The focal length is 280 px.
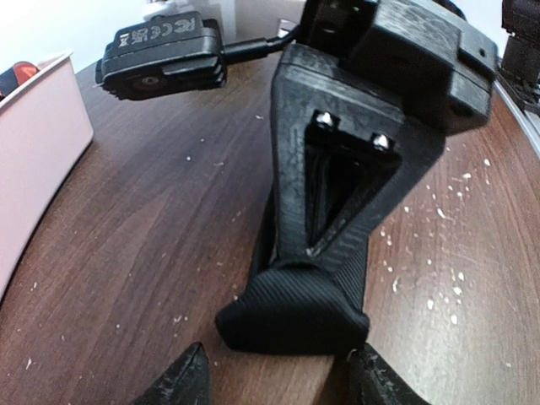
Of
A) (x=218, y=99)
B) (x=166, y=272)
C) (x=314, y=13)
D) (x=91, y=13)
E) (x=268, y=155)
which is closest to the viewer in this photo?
(x=314, y=13)

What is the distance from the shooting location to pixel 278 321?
3.00 inches

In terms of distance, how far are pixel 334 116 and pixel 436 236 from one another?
0.09 meters

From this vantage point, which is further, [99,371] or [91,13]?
[91,13]

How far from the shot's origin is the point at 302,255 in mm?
100

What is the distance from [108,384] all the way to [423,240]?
16.0 centimetres

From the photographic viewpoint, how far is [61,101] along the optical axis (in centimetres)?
16.1

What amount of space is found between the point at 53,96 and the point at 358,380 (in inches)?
9.71

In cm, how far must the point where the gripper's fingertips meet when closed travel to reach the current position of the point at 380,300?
4.9

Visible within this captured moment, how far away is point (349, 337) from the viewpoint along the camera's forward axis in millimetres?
79

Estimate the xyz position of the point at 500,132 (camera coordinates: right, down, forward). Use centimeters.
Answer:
(20.4, -7.1, 19.7)

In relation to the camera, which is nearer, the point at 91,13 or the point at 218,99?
the point at 218,99

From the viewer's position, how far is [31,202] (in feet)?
0.46

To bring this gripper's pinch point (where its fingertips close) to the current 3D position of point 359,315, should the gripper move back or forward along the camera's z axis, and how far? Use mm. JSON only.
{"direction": "back", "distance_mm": 17}

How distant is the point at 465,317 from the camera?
0.10 m

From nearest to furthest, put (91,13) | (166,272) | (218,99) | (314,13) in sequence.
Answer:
(314,13) → (166,272) → (218,99) → (91,13)

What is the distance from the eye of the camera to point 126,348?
100 millimetres

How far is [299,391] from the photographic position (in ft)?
0.29

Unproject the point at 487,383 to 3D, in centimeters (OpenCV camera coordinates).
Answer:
(8.6, 7.1, 8.0)

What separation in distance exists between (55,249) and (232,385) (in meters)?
0.13

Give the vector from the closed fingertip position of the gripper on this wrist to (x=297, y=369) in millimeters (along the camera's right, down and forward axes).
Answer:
(6, 6, 2)

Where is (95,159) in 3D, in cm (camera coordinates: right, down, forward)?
(-14.7, -4.2, 19.6)

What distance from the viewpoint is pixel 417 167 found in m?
0.09

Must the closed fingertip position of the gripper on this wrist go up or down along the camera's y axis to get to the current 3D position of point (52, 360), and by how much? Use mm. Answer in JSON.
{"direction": "down", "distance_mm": 18}

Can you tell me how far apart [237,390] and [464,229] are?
0.14 meters

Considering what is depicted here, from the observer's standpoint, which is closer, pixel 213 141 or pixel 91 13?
pixel 213 141
